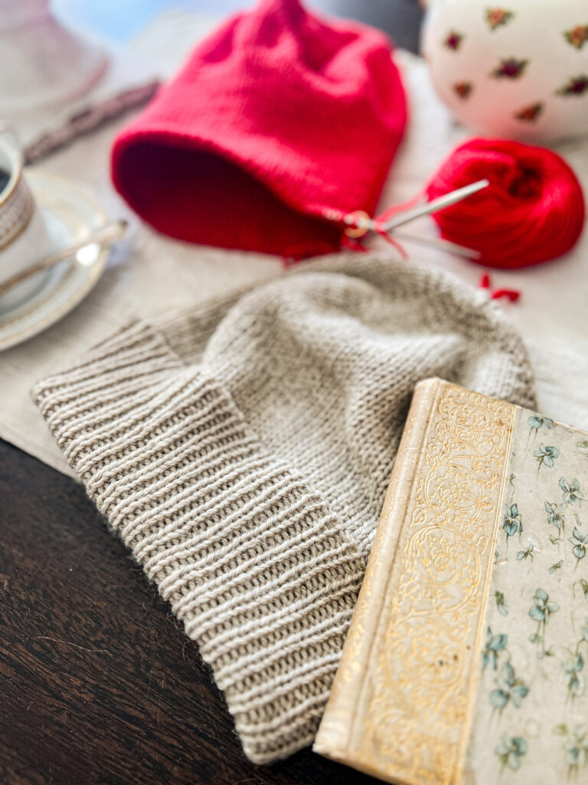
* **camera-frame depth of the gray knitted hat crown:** 373 mm.
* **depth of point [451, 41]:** 460 mm.
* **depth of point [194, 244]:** 490 mm.
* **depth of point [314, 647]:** 327 mm.
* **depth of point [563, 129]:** 478 mm.
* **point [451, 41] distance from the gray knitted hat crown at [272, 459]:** 261 mm.
